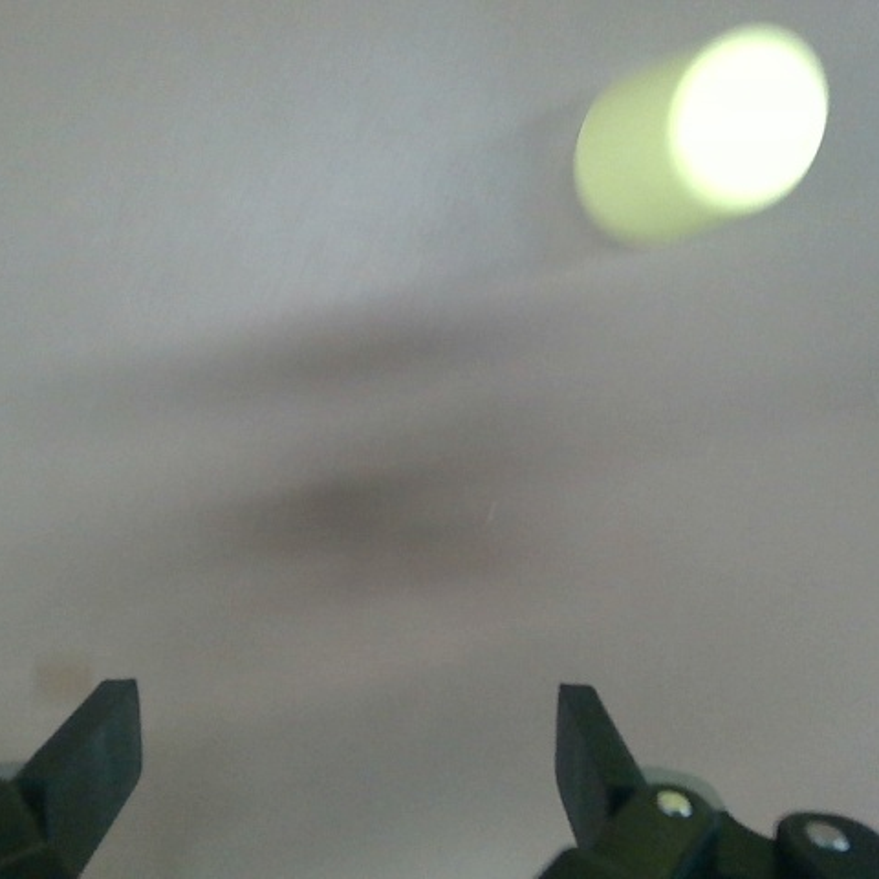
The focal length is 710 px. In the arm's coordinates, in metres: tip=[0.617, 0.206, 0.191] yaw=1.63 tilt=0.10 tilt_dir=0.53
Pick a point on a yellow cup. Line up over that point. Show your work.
Yellow cup: pixel (705, 132)
Spot straight below the gripper: (359, 485)
Gap right in the picture ~ 0.126 m
Gap up in the picture ~ 0.147 m
Picture right, in the arm's axes = (cos(yaw), sin(yaw)) = (cos(1.63), sin(1.63)) = (-0.059, 0.998)
Picture up, in the arm's axes = (-sin(yaw), cos(yaw)) = (-0.998, -0.059)
Move = gap right * picture right + gap up * picture up = 0.126 * (-0.059, 0.998) + 0.147 * (-0.998, -0.059) = (-0.154, 0.117) m
Target = tip + move = (0.617, 0.206) + (-0.154, 0.117) = (0.463, 0.323) m
Distance to move = sqrt((-0.154)**2 + 0.117**2) = 0.193 m
Lined up before moving (within 0.02 m)? 0.193 >= 0.02, so no
